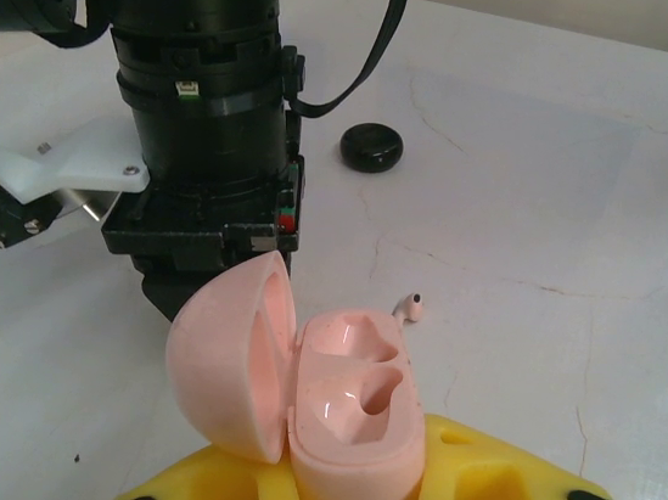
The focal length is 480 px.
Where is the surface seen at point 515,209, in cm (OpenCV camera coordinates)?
(13.0, -2.9, 33.8)

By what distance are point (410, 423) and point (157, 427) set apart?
0.194 m

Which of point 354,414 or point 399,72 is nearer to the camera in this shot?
point 354,414

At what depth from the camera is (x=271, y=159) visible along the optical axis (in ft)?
0.612

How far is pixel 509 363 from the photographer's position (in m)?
0.250

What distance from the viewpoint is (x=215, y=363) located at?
64mm

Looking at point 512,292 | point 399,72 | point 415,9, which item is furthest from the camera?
point 415,9

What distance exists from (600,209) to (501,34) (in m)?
0.316

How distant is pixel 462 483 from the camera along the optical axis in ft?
0.219

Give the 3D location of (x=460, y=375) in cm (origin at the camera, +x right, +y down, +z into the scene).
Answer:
(6.6, 6.6, 24.5)

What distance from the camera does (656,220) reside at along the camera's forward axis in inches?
12.96

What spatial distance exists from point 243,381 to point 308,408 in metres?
0.015

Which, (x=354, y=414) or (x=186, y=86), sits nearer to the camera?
(x=354, y=414)

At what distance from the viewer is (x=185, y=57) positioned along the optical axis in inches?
5.93

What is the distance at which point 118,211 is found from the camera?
0.176 metres

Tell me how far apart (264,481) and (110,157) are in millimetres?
163

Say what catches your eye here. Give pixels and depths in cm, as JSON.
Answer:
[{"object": "open pink case", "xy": [352, 394], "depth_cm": 7.8}]

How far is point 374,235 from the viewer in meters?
0.320
